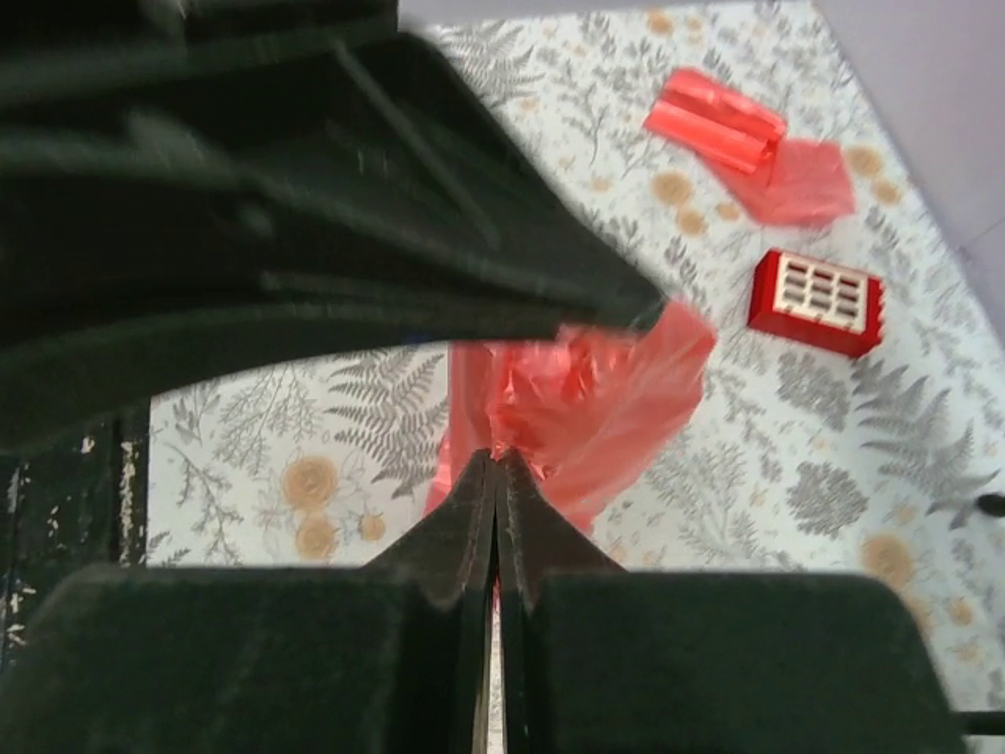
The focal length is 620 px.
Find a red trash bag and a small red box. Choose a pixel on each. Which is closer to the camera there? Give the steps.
Red trash bag: pixel (588, 404), depth: about 14.3 cm
Small red box: pixel (814, 302), depth: about 49.5 cm
Compare the depths: 14.3 < 49.5
Closer to the camera: red trash bag
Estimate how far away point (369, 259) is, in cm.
10.0
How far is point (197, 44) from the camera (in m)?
0.093
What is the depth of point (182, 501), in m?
0.438
